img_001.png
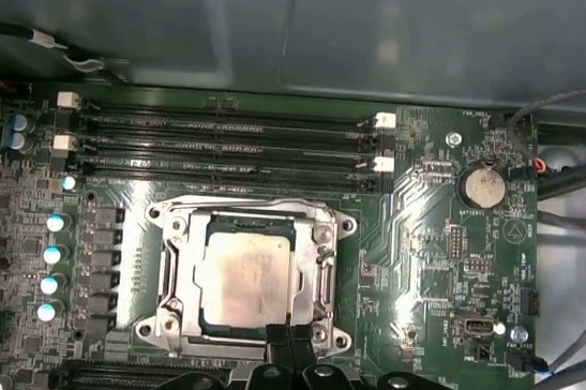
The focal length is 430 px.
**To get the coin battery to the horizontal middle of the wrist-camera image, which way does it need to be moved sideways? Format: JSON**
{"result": "left"}

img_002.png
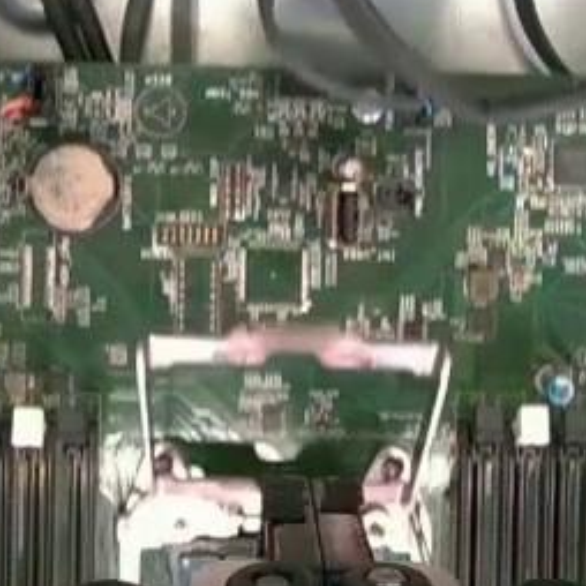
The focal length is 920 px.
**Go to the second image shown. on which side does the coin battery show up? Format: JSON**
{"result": "left"}

